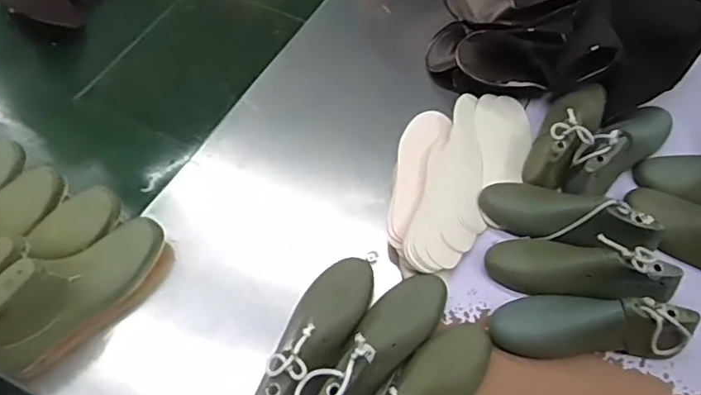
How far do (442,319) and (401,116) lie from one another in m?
0.353

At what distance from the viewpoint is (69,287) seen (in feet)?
2.382

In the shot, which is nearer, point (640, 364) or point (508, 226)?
point (640, 364)

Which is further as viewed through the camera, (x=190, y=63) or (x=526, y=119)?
(x=190, y=63)

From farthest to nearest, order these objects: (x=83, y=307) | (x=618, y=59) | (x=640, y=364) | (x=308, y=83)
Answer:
(x=308, y=83)
(x=618, y=59)
(x=83, y=307)
(x=640, y=364)

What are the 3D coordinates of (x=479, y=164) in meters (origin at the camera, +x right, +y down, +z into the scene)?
(0.197, -0.051, 0.862)

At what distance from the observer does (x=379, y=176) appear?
89.1 centimetres

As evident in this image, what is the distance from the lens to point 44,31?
115.3 cm

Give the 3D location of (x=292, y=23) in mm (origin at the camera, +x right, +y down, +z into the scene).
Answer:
(-109, -334, 1130)

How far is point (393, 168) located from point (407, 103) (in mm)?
135

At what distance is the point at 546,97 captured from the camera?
3.063ft

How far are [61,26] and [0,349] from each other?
2.203 ft

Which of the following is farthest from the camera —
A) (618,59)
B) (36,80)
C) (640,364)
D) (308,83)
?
(36,80)

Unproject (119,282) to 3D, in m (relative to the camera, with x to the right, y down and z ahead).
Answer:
(-0.299, 0.111, 0.774)

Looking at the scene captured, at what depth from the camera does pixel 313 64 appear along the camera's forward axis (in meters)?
1.028

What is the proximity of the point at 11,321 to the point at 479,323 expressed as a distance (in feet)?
1.822

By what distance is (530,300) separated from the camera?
2.347 ft

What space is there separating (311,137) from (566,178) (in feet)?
1.331

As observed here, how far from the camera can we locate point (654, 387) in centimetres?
65.6

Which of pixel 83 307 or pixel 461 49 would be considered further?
pixel 461 49

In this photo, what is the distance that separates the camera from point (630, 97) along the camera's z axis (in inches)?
35.95

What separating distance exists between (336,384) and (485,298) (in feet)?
0.791

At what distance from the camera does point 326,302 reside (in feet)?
2.287
